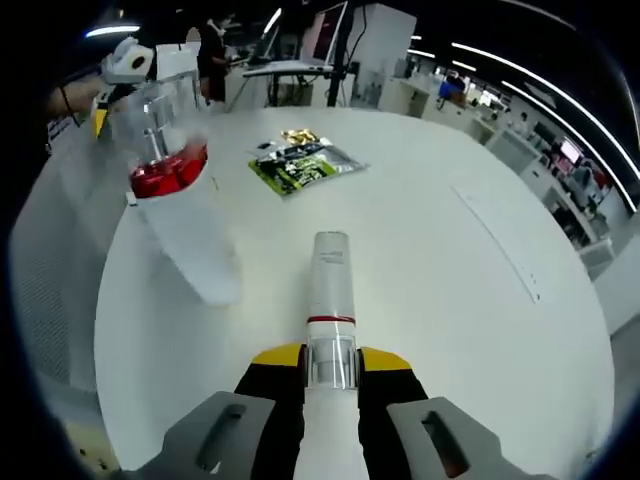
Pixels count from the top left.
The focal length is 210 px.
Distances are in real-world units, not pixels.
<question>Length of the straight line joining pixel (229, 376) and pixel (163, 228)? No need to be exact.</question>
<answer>12 cm</answer>
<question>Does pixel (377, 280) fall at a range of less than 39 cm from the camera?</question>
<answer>yes</answer>
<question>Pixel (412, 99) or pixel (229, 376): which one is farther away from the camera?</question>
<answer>pixel (412, 99)</answer>
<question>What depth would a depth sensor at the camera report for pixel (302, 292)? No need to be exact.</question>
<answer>18 cm</answer>
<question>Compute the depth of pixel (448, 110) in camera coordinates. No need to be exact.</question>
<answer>186 cm</answer>
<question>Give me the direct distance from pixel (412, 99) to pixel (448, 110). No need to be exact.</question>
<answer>121 cm</answer>
